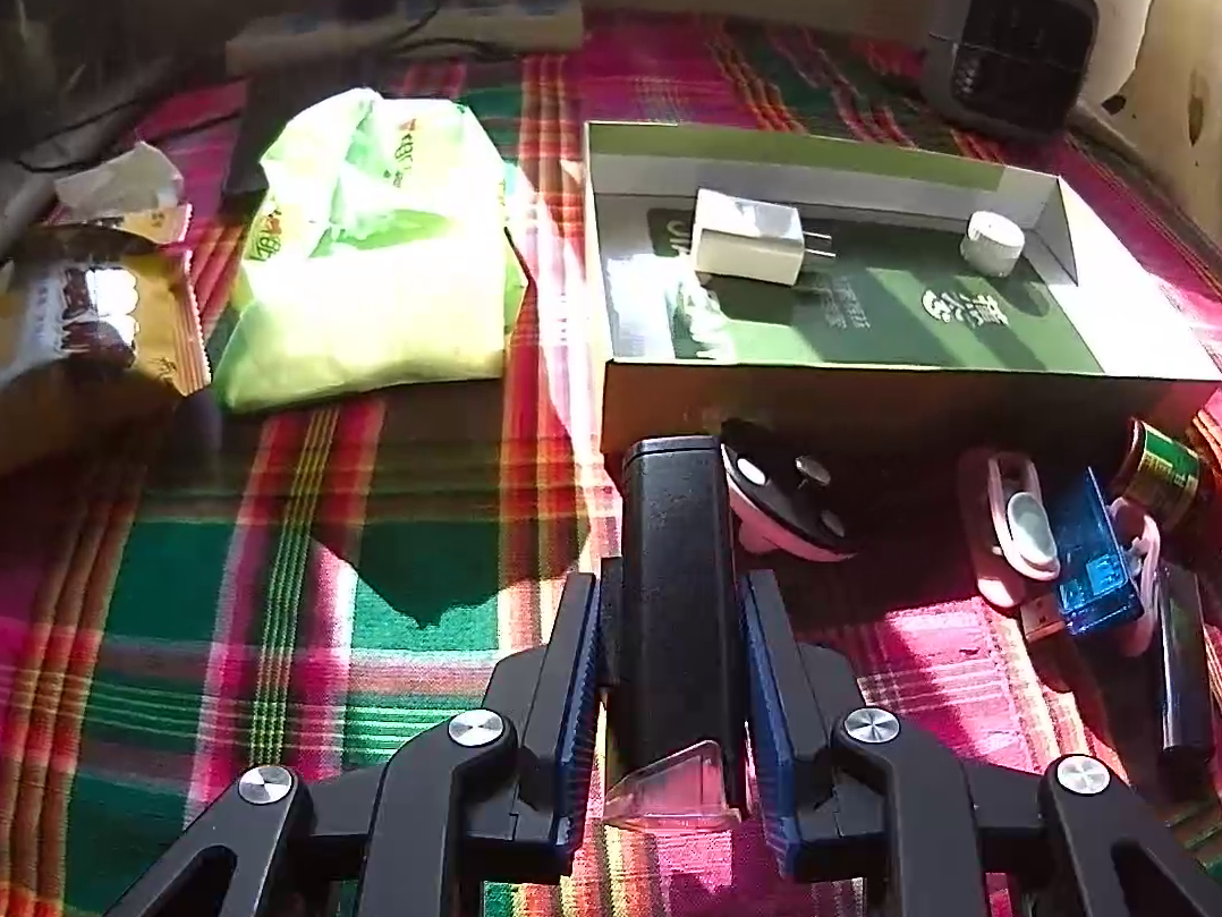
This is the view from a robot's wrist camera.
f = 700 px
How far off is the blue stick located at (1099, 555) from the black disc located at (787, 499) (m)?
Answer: 0.091
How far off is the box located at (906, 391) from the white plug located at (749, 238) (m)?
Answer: 0.090
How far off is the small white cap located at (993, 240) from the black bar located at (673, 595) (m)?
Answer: 0.248
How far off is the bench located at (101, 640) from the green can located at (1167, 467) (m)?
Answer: 0.319
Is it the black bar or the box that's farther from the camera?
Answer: box
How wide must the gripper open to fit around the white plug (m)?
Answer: 0.042
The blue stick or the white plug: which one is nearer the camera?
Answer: blue stick
